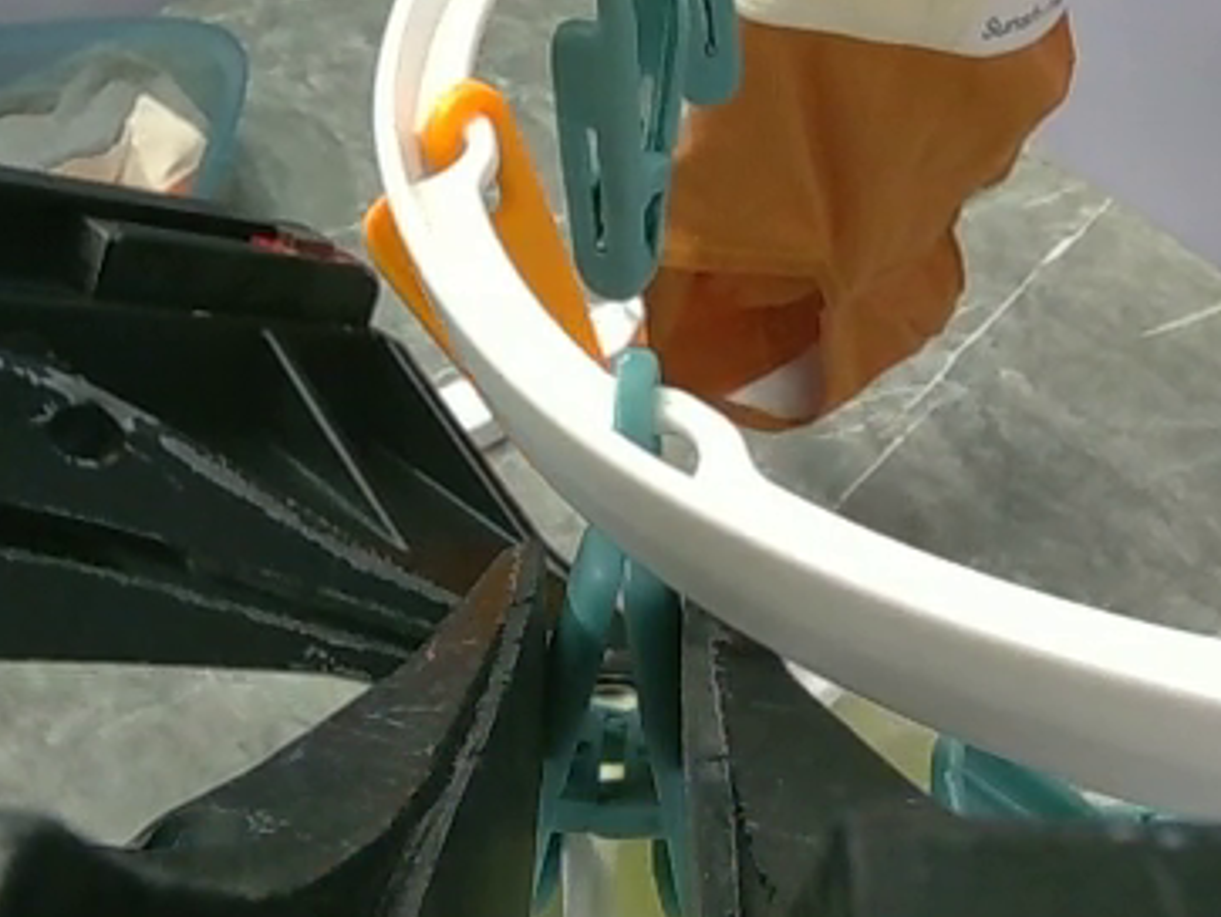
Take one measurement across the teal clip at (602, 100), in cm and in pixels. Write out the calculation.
True span ≈ 2.0 cm
Endpoints: (558, 102), (680, 99)
Span in pixels = √((680 - 558)² + (102 - 99)²) = 122 px
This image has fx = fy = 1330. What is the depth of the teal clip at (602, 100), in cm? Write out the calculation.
Depth = focal length × true span / span in pixels = 1330 × 2.0 / 122 = 21.8 cm
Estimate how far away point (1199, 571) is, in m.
0.567
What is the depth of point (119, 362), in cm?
18.7
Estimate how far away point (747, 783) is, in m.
0.084
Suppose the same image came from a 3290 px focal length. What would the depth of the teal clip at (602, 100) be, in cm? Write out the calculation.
Depth = focal length × true span / span in pixels = 3290 × 2.0 / 122 = 53.9 cm
